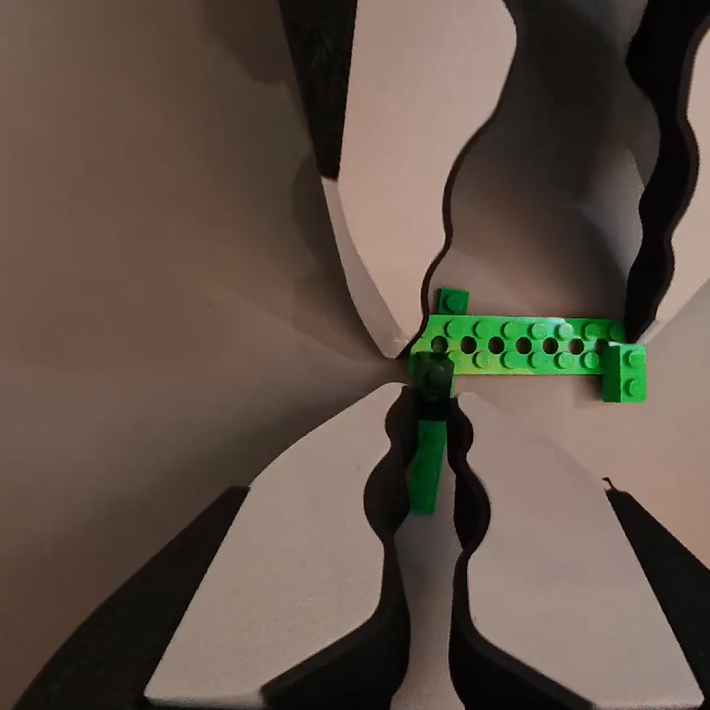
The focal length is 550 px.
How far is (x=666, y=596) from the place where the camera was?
0.066 meters

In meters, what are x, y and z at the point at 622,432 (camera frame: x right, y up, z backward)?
(0.081, -0.024, -0.157)

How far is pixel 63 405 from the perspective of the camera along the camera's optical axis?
0.521ft

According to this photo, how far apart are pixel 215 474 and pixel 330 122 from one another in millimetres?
96

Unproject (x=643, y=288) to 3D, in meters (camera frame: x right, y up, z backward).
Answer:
(0.075, 0.016, -0.139)

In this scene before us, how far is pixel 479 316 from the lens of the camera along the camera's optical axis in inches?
6.02

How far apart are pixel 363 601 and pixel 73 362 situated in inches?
4.69

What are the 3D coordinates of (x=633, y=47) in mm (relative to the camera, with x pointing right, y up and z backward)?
(66, 70, -134)

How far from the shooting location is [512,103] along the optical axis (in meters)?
0.163

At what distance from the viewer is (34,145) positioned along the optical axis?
0.163 metres

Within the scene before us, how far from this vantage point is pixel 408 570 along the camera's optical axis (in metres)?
0.155

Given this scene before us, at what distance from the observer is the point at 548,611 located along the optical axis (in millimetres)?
66

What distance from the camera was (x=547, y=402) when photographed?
0.158 m

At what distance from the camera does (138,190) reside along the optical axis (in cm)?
16.2
